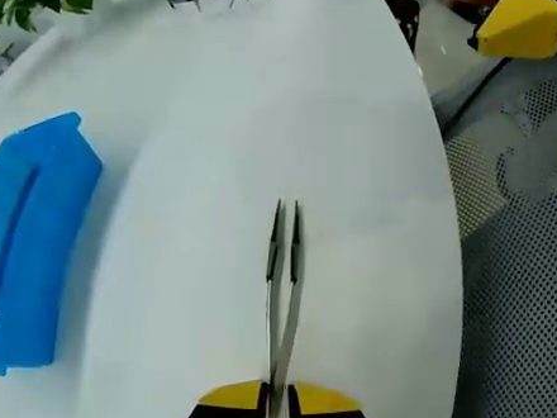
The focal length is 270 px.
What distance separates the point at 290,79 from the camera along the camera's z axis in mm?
215

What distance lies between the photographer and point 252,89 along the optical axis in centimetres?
20.7

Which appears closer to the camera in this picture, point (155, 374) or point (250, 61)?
point (155, 374)

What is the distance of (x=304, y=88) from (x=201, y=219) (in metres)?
0.139

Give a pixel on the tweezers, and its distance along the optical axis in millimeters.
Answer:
[293, 307], 129 millimeters

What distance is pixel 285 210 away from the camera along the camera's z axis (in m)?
0.154

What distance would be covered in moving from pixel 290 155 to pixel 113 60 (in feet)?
0.952

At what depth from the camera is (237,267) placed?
13.8cm

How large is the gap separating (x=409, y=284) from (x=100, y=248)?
0.623ft

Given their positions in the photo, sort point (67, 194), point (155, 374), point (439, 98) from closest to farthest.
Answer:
point (155, 374) → point (67, 194) → point (439, 98)

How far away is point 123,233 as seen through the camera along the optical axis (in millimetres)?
148

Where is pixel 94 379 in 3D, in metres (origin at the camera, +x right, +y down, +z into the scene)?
(-0.110, 0.094, 0.105)

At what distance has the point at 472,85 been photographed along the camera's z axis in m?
0.178

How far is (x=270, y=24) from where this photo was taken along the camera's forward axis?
277 millimetres

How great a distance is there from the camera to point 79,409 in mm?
93

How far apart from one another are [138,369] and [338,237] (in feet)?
0.442

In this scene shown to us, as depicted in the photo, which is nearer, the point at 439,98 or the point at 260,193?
the point at 260,193

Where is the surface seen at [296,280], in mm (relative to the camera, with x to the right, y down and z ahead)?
(10, 37, 135)
